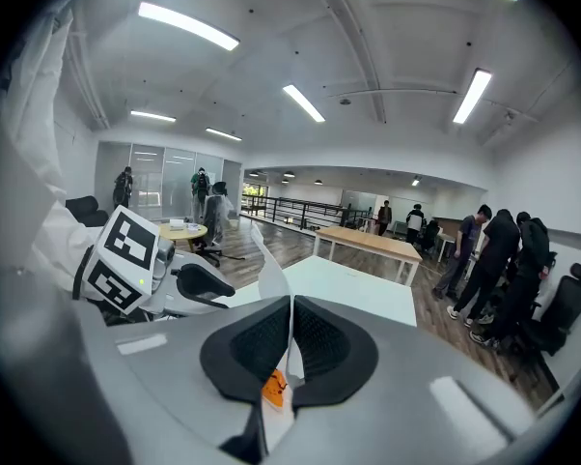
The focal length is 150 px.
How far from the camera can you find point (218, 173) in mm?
4586

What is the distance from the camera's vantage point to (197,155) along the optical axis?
12.564 feet

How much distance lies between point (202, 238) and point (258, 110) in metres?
3.631

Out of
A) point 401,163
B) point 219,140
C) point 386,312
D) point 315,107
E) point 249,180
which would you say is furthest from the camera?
point 249,180

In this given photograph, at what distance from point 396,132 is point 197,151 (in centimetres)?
540.6

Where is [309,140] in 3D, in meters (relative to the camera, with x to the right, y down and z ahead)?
(0.494, -2.511, 3.530)

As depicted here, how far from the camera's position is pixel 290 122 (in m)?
3.550

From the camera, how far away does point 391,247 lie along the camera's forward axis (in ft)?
4.388

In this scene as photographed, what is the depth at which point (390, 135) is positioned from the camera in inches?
92.69

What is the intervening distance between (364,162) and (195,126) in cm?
488.7

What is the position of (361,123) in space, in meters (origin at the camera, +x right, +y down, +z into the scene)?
(1.623, -2.535, 2.639)

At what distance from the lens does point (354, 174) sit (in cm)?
437.0

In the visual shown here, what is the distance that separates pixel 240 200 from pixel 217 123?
2819 millimetres

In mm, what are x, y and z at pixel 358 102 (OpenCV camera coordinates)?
(1338, -2603, 2119)

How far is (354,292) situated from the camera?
1.836 ft

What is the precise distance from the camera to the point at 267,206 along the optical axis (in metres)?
5.101

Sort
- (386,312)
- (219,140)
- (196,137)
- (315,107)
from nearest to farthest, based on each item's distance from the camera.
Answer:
(386,312), (315,107), (196,137), (219,140)

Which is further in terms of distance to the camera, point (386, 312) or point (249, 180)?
point (249, 180)

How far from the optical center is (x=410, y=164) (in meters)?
2.253

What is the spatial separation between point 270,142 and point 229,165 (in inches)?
68.02

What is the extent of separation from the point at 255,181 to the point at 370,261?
469.9 centimetres
